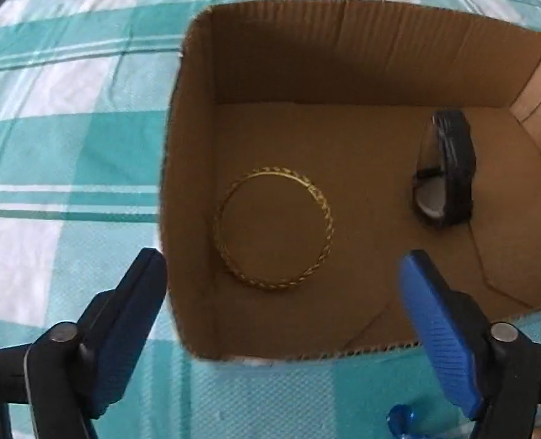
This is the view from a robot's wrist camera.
Operator: Which is the closer of the two, the black watch located at (445, 175) or pixel (99, 355)?
Robot: Pixel (99, 355) sits closer.
Operator: Pick the farther one: pixel (339, 224) or pixel (374, 358).
Robot: Pixel (339, 224) is more distant.
Operator: What's the as-the-crow-flies distance from pixel (369, 31) to the black watch located at (445, 175) (centimetres)? Roughly is fine.
Robot: They're about 11 cm apart.
